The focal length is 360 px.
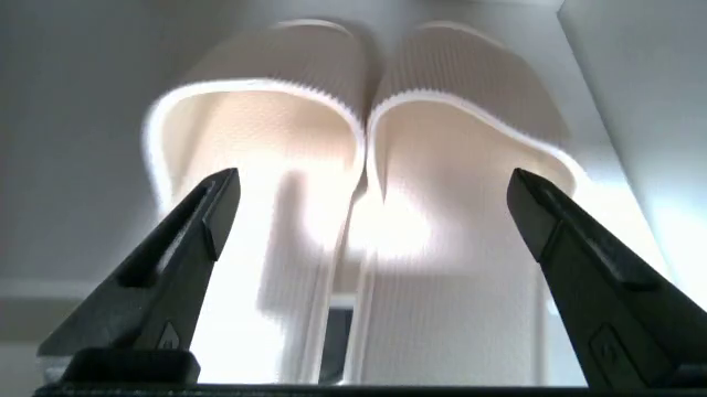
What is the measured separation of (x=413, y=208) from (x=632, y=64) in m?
0.15

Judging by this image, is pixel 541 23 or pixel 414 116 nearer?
pixel 414 116

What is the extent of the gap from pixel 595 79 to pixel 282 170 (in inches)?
8.26

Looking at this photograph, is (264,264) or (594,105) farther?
(594,105)

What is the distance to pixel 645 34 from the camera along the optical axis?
191mm

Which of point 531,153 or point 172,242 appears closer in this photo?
point 172,242

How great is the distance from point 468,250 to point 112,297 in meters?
0.14

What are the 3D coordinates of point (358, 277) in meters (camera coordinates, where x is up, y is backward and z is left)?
(-0.036, -0.160, -0.003)

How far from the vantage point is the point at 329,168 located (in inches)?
6.73

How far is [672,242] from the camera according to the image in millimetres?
165

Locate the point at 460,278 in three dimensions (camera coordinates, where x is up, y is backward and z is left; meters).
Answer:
(-0.036, -0.157, -0.047)

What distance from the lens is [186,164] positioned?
0.521ft

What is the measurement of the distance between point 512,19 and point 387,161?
7.84 inches

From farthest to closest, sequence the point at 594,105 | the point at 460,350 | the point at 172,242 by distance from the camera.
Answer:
1. the point at 594,105
2. the point at 460,350
3. the point at 172,242

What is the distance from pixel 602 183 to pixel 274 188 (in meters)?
0.18

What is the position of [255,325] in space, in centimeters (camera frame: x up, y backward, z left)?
(-5.1, -14.2, 3.8)

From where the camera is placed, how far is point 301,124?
170 millimetres

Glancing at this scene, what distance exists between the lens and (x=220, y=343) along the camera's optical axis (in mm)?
138

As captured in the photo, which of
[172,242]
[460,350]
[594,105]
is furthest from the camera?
[594,105]

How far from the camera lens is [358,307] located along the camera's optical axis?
15.0 centimetres

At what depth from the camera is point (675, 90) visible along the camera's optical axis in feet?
0.56

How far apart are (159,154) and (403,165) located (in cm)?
10.6

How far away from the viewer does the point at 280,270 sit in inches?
6.08
